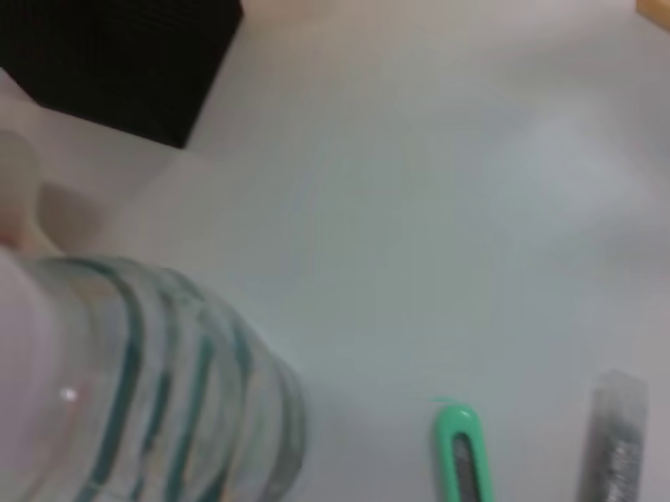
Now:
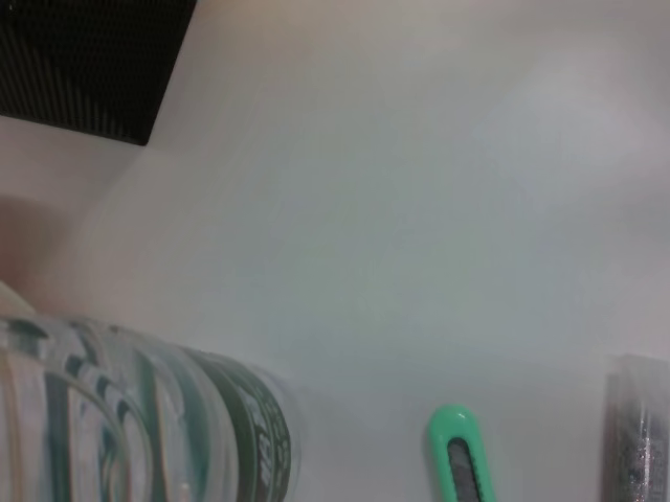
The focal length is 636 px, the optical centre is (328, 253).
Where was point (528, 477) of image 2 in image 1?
[519, 473]
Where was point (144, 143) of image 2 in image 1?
[183, 147]
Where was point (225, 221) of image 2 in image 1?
[254, 224]
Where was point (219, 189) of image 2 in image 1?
[250, 195]
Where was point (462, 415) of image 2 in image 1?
[465, 413]
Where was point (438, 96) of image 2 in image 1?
[454, 129]
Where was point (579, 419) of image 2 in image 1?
[566, 424]
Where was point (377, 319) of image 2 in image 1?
[389, 323]
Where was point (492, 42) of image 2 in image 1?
[505, 86]
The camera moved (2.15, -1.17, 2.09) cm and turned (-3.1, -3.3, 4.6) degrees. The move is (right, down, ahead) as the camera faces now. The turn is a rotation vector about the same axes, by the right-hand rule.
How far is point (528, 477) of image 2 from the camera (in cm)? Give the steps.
Same point in image 1: (519, 473)
Lens distortion: small
With the camera's turn undone = (519, 473) rotated by (3.1, 3.3, -4.6) degrees = (572, 422)
Disparity in y = 422 - 477 = -55 px
Pixels from centre = 422 - 253 = 169 px
Depth = (focal length × move down - pixels from centre × move ahead) / disparity = (636 × (-1.17) - 169 × 2.09) / (-55) = (-744.12 - 353.21) / (-55) = -1097.33 / (-55) = 20.0 cm
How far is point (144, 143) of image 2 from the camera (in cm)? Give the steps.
Same point in image 1: (183, 147)
Lens distortion: small
With the camera's turn undone = (183, 147) rotated by (3.1, 3.3, -4.6) degrees = (210, 123)
Disparity in x = 210 - 144 = 66 px
Pixels from centre = 210 - 328 = -118 px
Depth = (focal length × move right - pixels from centre × move ahead) / disparity = (636 × 2.15 - (-118) × 2.09) / 66 = (1367.4 - (-246.62)) / 66 = 1614.02 / 66 = 24.5 cm
